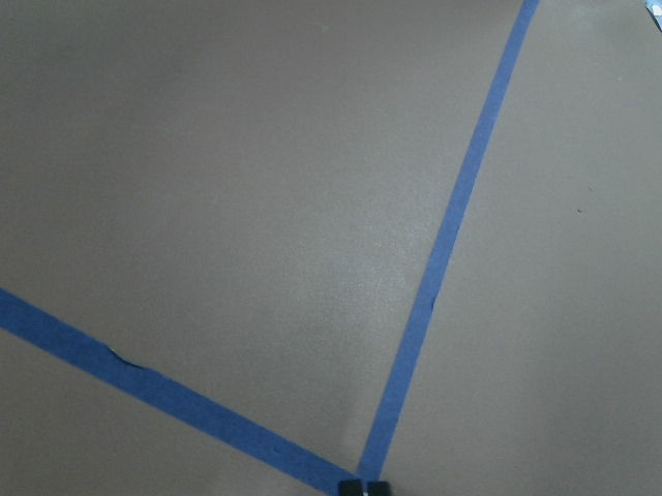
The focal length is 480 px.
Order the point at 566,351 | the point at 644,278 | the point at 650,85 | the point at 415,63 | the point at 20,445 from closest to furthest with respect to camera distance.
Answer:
the point at 20,445
the point at 566,351
the point at 415,63
the point at 644,278
the point at 650,85

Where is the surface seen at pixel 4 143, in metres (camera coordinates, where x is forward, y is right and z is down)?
(0.167, -0.114, -0.037)

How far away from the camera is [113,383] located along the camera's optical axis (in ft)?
0.52

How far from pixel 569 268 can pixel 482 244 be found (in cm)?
5.8

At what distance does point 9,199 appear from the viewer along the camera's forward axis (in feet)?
0.53

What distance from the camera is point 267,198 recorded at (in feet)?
0.66

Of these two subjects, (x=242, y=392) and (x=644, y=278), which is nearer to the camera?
(x=242, y=392)

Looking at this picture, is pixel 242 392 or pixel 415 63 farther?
pixel 415 63

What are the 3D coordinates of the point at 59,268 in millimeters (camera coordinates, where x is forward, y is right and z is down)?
(161, -91, 6)

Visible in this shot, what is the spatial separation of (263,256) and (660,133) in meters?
0.31

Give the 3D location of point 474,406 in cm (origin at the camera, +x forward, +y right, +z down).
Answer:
(21.0, 6.2, 6.8)

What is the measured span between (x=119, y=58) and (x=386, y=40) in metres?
0.14

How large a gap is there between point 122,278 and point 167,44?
0.10 meters

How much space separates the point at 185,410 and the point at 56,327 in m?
0.05

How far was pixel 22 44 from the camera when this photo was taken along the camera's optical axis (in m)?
0.18

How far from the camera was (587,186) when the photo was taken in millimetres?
286

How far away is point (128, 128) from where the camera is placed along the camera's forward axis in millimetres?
186

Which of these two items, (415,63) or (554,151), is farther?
(554,151)

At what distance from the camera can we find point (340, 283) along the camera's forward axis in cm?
20.2

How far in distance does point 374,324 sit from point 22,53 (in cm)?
17.2

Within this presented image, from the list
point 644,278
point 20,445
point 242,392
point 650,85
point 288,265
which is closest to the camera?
point 20,445

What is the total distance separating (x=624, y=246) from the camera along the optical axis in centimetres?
28.3

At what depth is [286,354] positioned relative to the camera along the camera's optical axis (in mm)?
183
